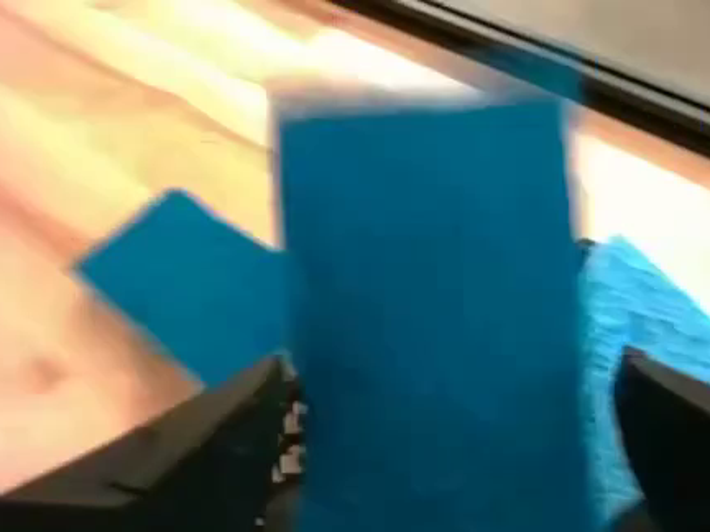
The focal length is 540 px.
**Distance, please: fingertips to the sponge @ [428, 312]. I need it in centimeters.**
1.9

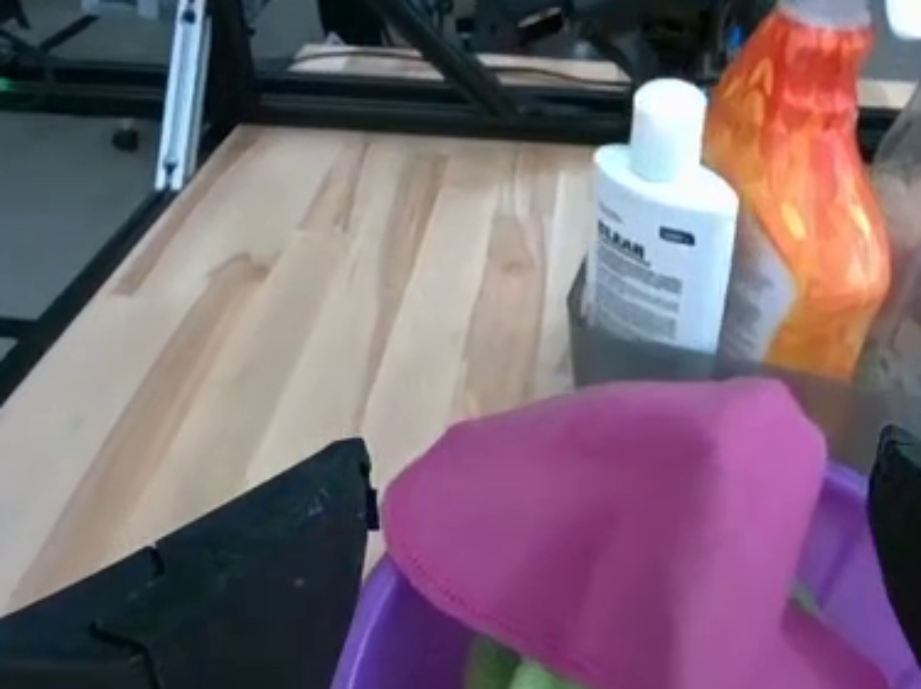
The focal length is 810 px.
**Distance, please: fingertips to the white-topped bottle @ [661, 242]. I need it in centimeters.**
23.2

